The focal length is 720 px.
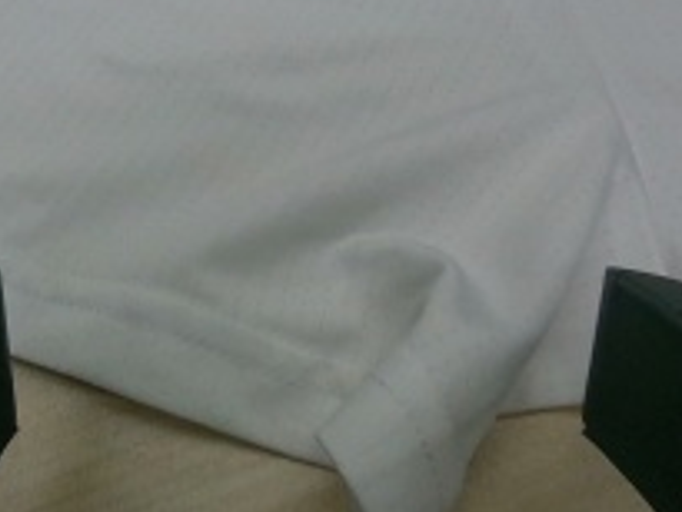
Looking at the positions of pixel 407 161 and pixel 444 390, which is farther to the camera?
pixel 407 161

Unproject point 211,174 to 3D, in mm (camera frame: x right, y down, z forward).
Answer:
(-25, -16, 138)

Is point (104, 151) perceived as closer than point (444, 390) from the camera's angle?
No

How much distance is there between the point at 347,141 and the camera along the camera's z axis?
0.144 m

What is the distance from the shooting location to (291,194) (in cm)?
13.7

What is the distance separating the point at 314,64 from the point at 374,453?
0.081m

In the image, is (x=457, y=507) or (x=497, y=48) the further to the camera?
(x=497, y=48)

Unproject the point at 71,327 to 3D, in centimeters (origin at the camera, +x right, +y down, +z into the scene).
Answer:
(-4.8, 1.3, 12.2)

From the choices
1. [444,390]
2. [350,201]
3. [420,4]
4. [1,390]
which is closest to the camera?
[1,390]

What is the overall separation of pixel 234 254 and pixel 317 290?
1.7cm

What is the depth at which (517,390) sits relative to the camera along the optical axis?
12.7cm

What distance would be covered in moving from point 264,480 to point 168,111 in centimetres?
7.4

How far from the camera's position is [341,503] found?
4.62 inches

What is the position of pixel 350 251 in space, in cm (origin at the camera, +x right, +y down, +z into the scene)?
(0.1, -0.1, 13.4)

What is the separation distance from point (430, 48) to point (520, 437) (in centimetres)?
8.0

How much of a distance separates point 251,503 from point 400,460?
0.025 metres

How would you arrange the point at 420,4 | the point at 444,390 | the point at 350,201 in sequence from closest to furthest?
the point at 444,390 → the point at 350,201 → the point at 420,4

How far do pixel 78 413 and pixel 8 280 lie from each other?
0.028 m

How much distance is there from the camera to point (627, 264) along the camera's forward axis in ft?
0.457

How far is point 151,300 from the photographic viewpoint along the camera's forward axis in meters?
0.126

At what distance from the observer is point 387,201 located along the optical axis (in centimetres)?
13.9

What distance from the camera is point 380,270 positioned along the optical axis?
133 mm

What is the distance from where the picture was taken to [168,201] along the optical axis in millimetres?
135
